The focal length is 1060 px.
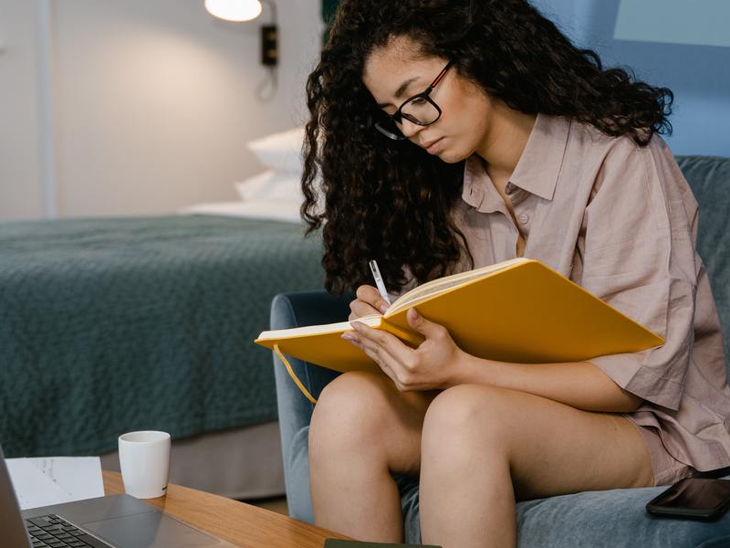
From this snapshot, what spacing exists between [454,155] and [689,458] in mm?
457

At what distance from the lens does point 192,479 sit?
2201mm

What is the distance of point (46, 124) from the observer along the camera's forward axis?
157 inches

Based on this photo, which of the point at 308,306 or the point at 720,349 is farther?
the point at 308,306

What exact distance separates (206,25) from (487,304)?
139 inches

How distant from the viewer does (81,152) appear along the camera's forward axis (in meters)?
4.08

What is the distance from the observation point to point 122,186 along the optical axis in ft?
13.8

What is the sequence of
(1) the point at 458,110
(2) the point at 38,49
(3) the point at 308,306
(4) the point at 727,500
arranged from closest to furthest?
(4) the point at 727,500 < (1) the point at 458,110 < (3) the point at 308,306 < (2) the point at 38,49

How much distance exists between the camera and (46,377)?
1.98 m

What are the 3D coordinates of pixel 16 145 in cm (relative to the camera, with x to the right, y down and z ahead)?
(-131, -48, 394)

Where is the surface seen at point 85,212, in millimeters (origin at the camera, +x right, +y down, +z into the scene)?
(-1098, -242, 4117)

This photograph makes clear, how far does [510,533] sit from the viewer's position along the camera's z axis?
3.62ft

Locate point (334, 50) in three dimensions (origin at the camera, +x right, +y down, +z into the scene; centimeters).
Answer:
(-4, -30, 144)

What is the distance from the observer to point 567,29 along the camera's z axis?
1994mm

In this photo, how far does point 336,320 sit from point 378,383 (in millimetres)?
338

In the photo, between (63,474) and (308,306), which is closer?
(63,474)

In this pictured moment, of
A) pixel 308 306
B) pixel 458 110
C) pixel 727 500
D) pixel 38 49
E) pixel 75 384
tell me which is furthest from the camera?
pixel 38 49

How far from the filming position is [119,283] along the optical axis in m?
2.13

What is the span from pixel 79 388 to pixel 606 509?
120 centimetres

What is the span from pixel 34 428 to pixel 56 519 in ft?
3.23

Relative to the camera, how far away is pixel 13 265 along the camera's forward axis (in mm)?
2103

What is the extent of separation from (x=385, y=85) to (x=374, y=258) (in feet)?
0.91

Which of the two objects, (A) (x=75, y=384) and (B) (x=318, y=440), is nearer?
(B) (x=318, y=440)
